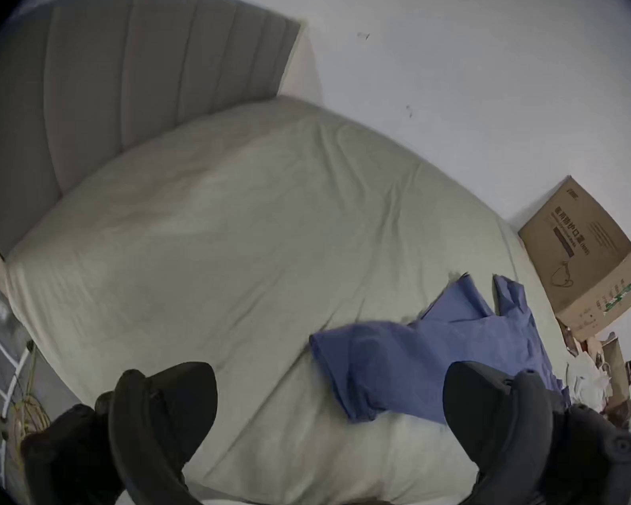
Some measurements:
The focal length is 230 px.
Order point (392, 178) and point (293, 460) by distance to the camera: which is closest?
=> Point (293, 460).
Order point (345, 239) and point (310, 415) by distance to the camera: which is closest?
=> Point (310, 415).
Order point (199, 225) and point (315, 227) by distance to the camera: which is closest?
=> Point (199, 225).
